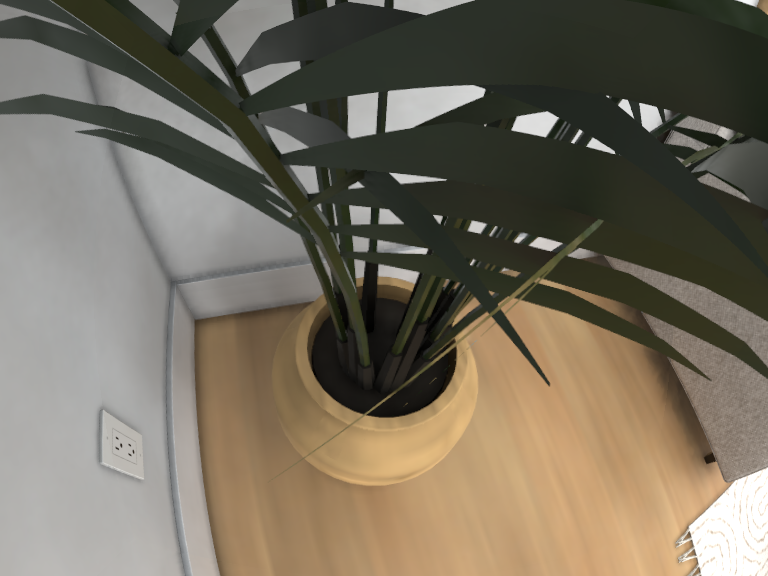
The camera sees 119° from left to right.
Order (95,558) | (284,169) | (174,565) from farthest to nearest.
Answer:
(174,565), (95,558), (284,169)

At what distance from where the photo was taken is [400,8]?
431 millimetres

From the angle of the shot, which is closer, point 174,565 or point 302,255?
point 174,565

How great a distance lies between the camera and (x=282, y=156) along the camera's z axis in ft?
0.237

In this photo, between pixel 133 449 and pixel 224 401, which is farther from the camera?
pixel 224 401

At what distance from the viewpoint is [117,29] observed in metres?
0.027

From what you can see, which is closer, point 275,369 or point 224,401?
point 275,369

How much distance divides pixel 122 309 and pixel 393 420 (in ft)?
1.445

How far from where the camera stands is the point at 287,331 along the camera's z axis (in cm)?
48.4

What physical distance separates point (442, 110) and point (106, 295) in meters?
0.622

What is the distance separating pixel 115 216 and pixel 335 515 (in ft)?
2.207

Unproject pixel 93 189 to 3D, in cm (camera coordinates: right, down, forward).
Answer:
(-41.3, -14.0, 39.9)

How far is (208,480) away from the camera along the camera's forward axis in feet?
2.072

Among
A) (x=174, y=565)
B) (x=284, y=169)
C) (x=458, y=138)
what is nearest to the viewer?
(x=458, y=138)

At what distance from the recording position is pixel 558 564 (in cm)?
58.2

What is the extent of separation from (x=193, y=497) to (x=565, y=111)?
752 mm

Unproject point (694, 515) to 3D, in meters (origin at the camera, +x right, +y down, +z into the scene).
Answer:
(0.866, 0.634, 0.627)

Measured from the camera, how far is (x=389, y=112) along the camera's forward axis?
0.579 m

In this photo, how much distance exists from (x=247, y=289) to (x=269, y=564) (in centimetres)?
60.3

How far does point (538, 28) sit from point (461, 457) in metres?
0.820

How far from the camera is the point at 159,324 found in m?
0.631

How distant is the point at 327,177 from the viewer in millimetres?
208

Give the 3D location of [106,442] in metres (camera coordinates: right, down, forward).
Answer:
(-0.337, 0.188, 0.332)
